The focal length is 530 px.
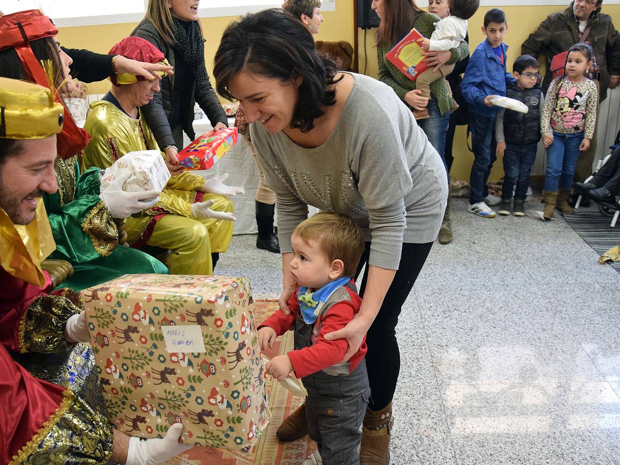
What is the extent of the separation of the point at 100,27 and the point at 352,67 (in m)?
2.24

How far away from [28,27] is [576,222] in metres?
3.87

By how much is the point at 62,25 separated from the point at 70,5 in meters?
0.21

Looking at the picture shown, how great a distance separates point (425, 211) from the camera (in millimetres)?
1533

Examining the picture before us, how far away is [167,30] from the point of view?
8.74 ft

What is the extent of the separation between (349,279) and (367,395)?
0.36 metres

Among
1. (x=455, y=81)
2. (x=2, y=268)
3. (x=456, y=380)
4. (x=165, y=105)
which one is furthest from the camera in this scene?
(x=455, y=81)

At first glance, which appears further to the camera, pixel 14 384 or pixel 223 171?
pixel 223 171

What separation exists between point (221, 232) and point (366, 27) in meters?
2.74

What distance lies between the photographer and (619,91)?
15.5ft

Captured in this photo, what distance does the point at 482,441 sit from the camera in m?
1.95

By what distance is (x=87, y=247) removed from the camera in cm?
180

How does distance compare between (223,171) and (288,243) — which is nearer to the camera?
(288,243)

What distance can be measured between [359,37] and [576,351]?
11.0ft

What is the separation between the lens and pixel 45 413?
1.15m

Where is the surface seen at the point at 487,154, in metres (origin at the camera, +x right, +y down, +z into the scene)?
(1.44, -0.63, 4.31)

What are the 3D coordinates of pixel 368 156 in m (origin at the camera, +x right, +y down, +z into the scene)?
(0.14, -0.19, 1.32)

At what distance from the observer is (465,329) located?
106 inches

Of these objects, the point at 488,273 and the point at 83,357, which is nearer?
the point at 83,357

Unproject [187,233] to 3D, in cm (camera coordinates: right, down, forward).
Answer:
(-51, 0, 223)

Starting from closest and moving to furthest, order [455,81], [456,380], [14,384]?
[14,384] → [456,380] → [455,81]

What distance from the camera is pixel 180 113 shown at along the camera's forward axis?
117 inches

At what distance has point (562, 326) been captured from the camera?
8.82 ft
